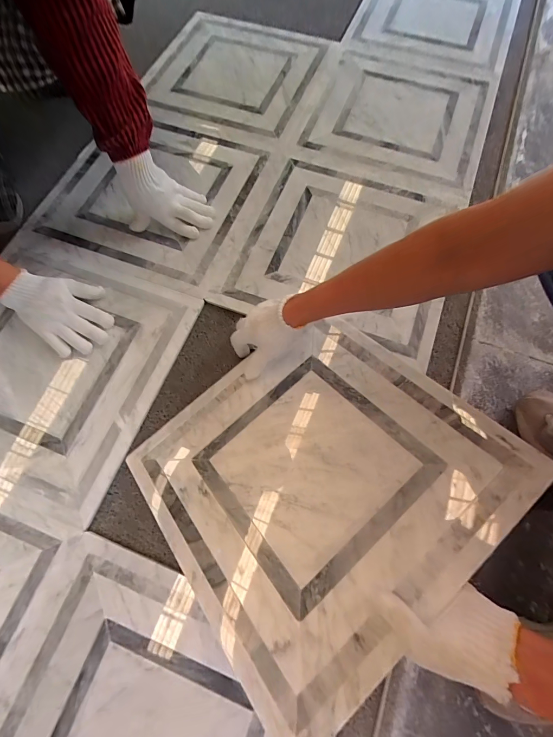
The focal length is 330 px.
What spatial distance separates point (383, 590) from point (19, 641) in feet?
1.545

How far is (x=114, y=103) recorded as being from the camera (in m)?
0.503

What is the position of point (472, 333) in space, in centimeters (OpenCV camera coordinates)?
(34.9, -6.2, 59.5)

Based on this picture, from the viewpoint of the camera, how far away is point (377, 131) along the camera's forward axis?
73.0cm

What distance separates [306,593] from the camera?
1.198ft

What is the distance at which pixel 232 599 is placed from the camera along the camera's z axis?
1.240 feet

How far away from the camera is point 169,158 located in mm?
726

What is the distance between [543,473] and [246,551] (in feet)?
1.136

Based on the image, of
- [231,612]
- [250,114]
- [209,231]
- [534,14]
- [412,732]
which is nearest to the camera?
[231,612]

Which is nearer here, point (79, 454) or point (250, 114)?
point (79, 454)

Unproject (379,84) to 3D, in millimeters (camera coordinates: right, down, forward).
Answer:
(234, -646, 762)

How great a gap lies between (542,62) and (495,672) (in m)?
1.241

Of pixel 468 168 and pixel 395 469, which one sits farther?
pixel 468 168

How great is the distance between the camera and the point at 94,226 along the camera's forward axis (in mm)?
659

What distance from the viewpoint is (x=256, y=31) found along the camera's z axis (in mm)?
848

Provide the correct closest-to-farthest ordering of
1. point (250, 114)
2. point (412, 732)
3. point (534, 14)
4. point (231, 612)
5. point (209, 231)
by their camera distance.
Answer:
point (231, 612)
point (412, 732)
point (209, 231)
point (250, 114)
point (534, 14)

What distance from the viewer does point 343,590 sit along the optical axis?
0.357 m

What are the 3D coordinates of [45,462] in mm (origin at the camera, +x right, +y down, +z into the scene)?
(-350, 143, 508)

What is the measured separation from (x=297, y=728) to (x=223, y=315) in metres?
0.531

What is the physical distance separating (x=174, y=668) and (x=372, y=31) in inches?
52.57

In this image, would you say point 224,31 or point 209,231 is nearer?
point 209,231

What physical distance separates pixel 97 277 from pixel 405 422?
0.579m

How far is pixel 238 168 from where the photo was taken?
0.701m
